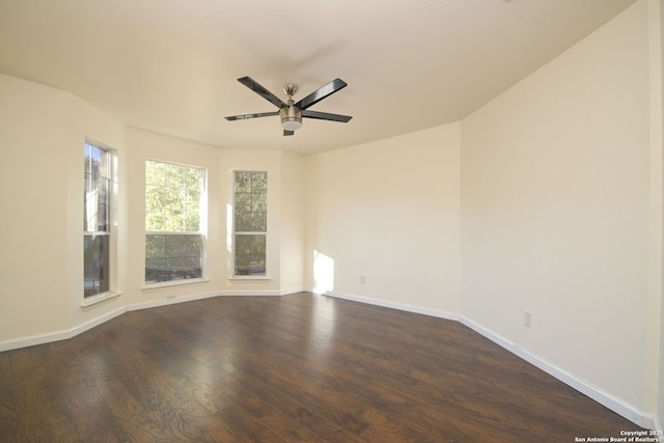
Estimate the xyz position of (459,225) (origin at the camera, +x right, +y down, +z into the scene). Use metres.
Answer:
(1.69, 0.06, 3.75)

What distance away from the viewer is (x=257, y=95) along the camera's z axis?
9.53ft

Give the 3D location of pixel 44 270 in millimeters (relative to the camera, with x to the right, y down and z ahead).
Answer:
(-2977, 504, 2916)

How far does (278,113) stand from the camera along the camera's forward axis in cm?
259

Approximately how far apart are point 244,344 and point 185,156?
3.21 metres

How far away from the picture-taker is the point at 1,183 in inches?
106

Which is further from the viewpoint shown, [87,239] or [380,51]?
[87,239]

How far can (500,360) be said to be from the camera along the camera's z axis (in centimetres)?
261

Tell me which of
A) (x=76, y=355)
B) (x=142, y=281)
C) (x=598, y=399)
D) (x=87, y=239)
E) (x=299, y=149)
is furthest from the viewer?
(x=299, y=149)

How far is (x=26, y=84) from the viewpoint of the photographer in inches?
110

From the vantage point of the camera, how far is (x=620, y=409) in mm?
1802

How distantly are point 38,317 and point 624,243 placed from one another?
16.7ft

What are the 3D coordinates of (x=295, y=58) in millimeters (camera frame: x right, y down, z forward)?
(-298, -1317, 2279)

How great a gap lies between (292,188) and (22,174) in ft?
11.2

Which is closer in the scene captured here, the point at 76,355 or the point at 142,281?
the point at 76,355

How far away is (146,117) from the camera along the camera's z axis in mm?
3629

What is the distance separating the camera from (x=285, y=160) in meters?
5.20

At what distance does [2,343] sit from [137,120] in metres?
2.78

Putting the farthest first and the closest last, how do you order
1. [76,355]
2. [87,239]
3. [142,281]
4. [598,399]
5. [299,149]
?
[299,149]
[142,281]
[87,239]
[76,355]
[598,399]

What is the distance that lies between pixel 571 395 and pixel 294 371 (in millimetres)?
2082

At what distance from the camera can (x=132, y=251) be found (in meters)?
4.09

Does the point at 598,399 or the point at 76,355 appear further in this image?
the point at 76,355

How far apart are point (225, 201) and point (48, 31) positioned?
10.4ft
